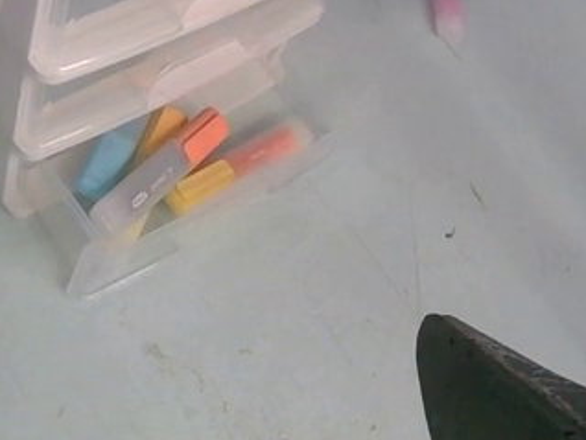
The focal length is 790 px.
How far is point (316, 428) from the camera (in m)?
0.47
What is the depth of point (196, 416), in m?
0.45
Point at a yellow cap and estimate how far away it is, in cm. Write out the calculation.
Pixel: (209, 179)
Endpoints: (169, 207), (232, 165)
Size in the image = √((232 - 169)² + (207 - 165)²) = 76 px
Real size ≈ 4.8 cm
Distance from the camera = focal length · real size / size in the image = 790 · 4.8 / 76 = 49.9 cm
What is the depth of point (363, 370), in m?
0.49
